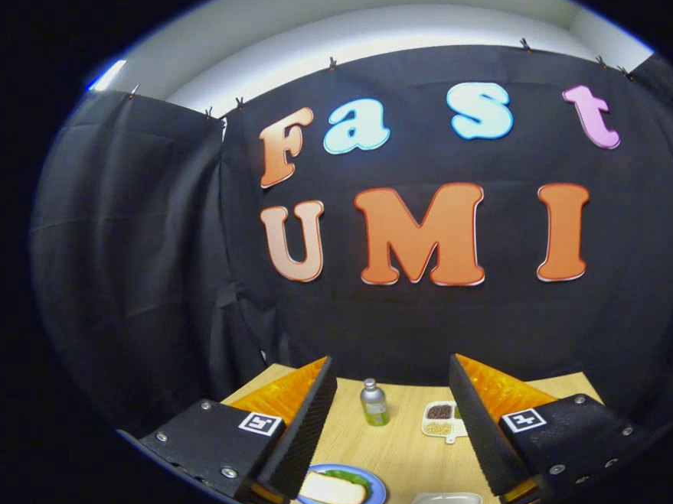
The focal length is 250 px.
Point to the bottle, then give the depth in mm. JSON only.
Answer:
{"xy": [374, 402], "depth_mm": 470}

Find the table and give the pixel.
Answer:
[401,450]

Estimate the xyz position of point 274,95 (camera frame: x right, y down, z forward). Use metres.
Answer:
(-0.335, -0.808, 0.913)

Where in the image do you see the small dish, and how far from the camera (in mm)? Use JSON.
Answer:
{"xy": [442, 420], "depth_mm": 456}

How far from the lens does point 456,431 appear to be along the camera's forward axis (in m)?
0.396

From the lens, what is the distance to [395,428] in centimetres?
47.9

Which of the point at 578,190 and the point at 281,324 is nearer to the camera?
the point at 578,190

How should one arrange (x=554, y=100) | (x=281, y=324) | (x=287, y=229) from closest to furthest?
(x=554, y=100), (x=287, y=229), (x=281, y=324)

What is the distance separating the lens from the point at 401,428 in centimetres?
47.4

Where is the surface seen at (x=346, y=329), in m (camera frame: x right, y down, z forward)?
(0.026, 0.312, 0.850)

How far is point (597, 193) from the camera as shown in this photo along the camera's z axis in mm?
371

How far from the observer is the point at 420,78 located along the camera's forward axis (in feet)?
1.929

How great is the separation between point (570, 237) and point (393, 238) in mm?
499

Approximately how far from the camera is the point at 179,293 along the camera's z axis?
95.0cm

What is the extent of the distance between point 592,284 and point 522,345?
29.5 centimetres

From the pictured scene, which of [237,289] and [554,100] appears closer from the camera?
[554,100]

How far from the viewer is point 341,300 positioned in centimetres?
83.9

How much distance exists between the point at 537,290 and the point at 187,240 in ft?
4.327

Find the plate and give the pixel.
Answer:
[374, 500]

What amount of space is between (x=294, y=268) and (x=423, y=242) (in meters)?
0.498

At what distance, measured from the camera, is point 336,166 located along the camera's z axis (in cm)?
76.9
